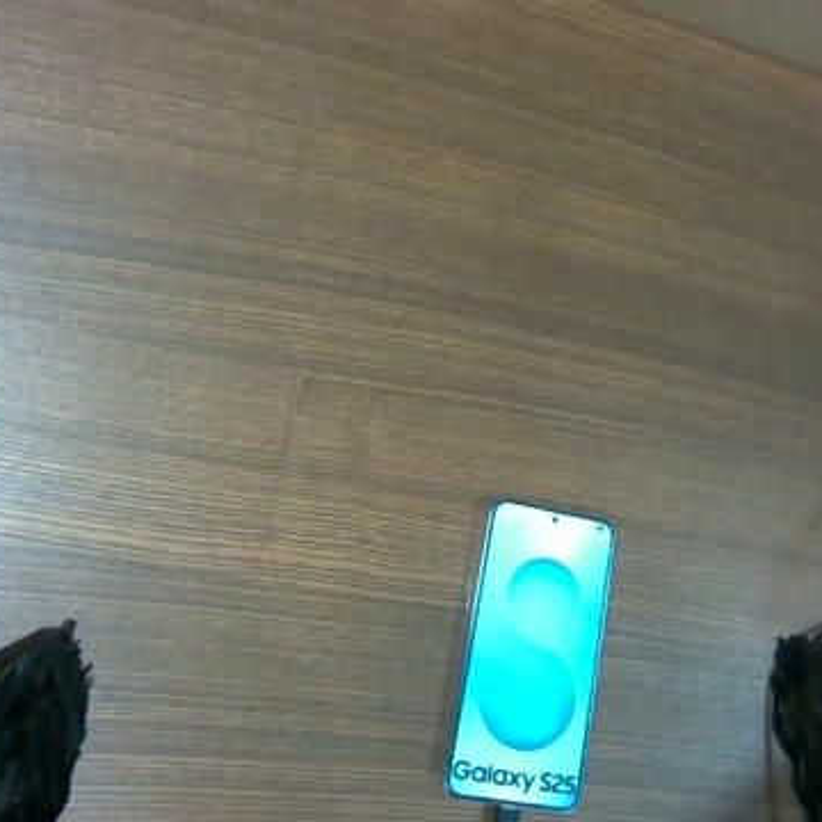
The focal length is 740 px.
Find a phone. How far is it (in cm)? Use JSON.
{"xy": [542, 592], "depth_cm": 38.1}
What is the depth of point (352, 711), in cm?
35.4
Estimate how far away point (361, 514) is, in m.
0.373
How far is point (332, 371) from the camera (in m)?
0.383
